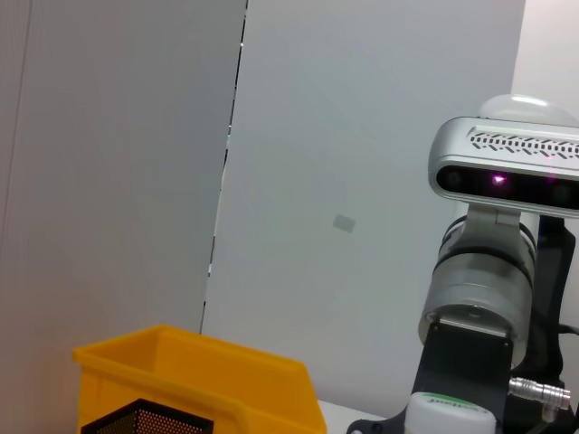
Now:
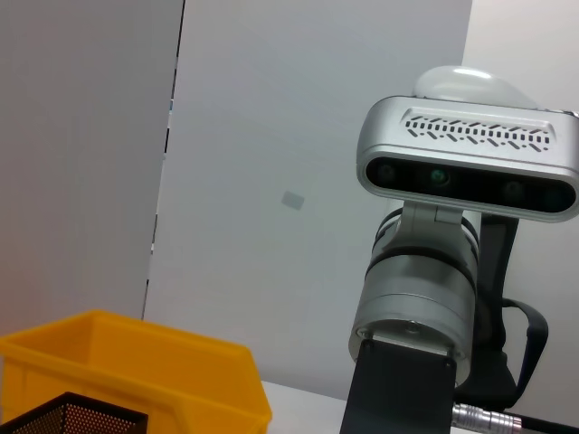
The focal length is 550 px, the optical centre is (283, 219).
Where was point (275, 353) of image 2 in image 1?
[327, 372]
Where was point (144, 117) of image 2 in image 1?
[204, 144]
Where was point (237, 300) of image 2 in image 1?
[290, 319]
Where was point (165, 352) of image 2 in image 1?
[224, 365]
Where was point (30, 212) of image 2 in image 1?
[104, 234]
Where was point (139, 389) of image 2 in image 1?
[205, 397]
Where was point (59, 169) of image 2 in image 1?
[129, 194]
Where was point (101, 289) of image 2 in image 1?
[164, 306]
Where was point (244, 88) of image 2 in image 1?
[298, 115]
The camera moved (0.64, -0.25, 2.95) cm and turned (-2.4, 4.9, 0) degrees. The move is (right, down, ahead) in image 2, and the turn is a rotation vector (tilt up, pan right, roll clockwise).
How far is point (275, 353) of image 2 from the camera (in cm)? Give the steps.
In image 1: (327, 372)
Lens distortion: small
Corrected for the turn = (327, 372) rotated by (2.4, -4.9, 0) degrees = (280, 347)
Parallax in y = 347 - 353 = -6 px, too small to triangulate
Estimated depth: about 81.1 cm
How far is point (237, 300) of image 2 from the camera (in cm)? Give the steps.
In image 1: (290, 319)
Lens distortion: small
Corrected for the turn = (290, 319) rotated by (2.4, -4.9, 0) degrees = (243, 296)
Parallax in x = 243 - 237 = 6 px, too small to triangulate
Estimated depth: about 81.2 cm
